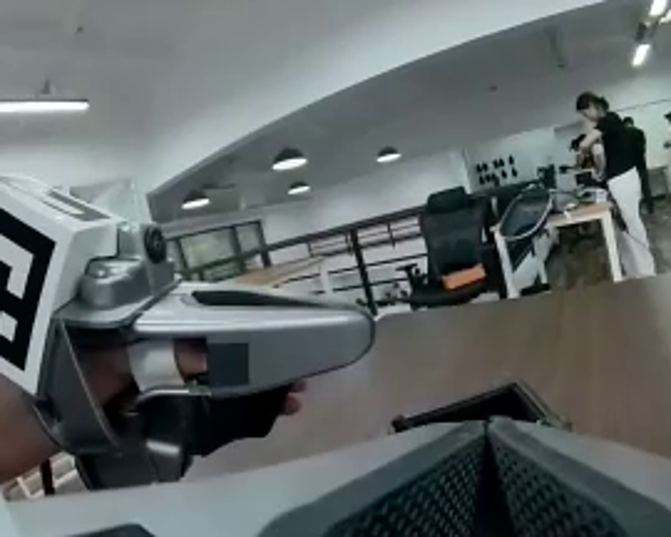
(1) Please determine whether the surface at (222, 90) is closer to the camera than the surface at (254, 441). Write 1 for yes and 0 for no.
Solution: 0
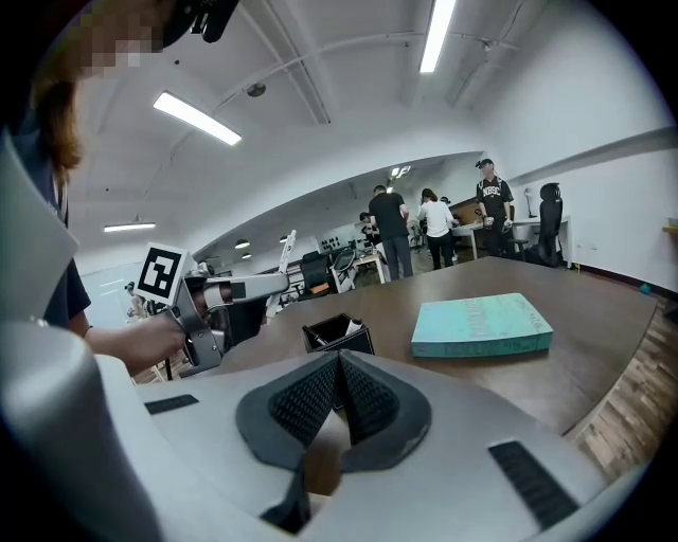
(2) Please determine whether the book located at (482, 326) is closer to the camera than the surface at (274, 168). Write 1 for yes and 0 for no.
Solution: 1
